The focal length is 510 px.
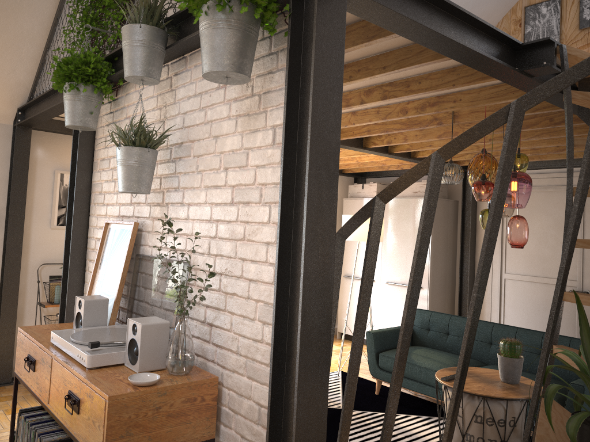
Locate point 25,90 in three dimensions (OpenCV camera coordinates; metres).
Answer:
(-2.41, -0.97, 4.57)

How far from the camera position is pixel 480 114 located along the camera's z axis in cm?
362

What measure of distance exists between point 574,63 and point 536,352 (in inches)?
106

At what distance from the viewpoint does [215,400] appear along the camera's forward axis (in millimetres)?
1957

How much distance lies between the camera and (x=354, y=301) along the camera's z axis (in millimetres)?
7052

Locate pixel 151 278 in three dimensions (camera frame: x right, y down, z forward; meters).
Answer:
(-0.70, 0.39, 2.50)

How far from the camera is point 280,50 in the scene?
1.87m

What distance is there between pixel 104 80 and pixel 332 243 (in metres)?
1.98

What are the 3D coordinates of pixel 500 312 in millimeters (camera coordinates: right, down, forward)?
(2428, 1343, 6034)

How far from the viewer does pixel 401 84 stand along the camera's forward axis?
3.11m

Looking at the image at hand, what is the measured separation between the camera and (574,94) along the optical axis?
235 cm

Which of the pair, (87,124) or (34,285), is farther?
(34,285)

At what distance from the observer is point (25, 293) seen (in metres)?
4.85

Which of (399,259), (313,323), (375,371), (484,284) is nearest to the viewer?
(484,284)

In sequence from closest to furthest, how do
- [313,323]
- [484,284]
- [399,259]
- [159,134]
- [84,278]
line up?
[484,284], [313,323], [159,134], [84,278], [399,259]

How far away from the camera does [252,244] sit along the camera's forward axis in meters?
1.91

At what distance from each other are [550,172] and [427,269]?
69.5 inches

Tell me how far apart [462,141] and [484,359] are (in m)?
3.69

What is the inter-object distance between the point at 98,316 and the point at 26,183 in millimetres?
2780

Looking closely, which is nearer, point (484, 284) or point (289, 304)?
point (484, 284)

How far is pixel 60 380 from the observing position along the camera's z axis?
2.06 meters

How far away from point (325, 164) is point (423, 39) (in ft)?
2.81

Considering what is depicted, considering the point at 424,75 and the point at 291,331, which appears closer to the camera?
the point at 291,331
